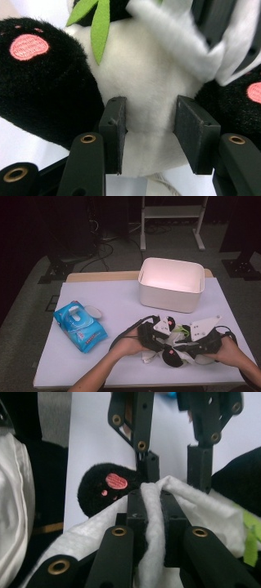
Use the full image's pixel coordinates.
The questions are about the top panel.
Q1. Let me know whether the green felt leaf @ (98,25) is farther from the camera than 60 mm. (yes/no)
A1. Yes.

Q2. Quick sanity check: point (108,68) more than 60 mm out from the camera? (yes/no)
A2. Yes.

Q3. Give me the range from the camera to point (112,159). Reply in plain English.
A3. 72 mm or so.

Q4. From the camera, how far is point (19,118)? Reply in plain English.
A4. Roughly 82 mm from the viewpoint.

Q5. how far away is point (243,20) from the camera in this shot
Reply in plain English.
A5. It's about 66 mm away.

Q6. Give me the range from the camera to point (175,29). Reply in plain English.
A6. Roughly 79 mm.

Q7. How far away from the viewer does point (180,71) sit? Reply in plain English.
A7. About 98 mm from the camera.

